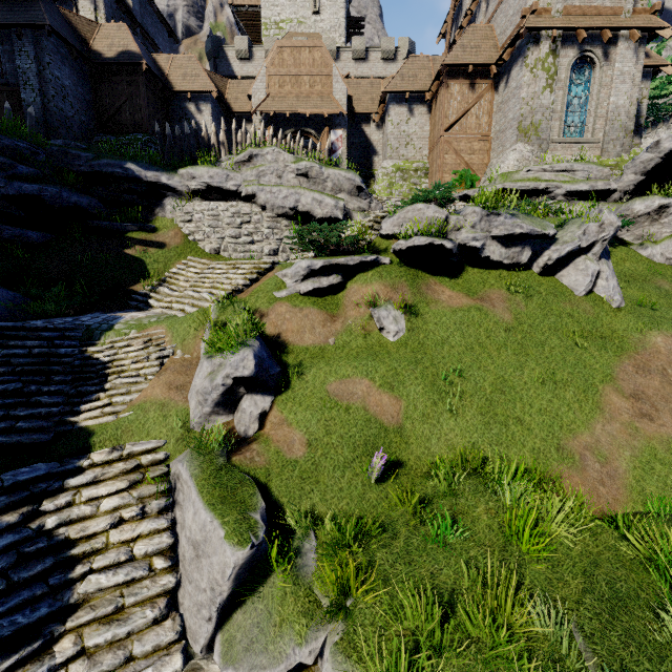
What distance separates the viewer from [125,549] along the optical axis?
5887 millimetres

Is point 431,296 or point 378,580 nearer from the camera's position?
point 378,580

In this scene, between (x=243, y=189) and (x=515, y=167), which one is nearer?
(x=243, y=189)

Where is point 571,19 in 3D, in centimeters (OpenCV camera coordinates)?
(1152, -1547, 1642)

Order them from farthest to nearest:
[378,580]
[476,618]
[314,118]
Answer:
1. [314,118]
2. [378,580]
3. [476,618]

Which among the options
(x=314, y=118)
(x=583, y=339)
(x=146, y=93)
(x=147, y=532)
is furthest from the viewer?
(x=314, y=118)

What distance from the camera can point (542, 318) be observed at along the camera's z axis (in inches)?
395

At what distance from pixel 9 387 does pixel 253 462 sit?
243 inches

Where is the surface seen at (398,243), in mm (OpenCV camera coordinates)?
(1954, -2906, 10508)

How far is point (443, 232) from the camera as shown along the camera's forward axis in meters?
10.3

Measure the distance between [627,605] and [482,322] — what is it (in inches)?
261

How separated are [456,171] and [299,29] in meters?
35.1

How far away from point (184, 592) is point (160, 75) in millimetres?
28205

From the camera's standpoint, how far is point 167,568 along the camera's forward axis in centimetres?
581

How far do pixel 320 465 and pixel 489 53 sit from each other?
80.8ft

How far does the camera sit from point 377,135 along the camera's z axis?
2564cm

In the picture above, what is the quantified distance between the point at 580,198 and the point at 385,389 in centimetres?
1520

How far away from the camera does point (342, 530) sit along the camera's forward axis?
610 cm

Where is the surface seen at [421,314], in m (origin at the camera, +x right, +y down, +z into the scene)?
(2.56, -0.64, 10.05)

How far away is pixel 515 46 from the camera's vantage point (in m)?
17.9

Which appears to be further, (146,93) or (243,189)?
(146,93)

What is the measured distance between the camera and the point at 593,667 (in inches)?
155

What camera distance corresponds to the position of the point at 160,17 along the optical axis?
89.8 ft
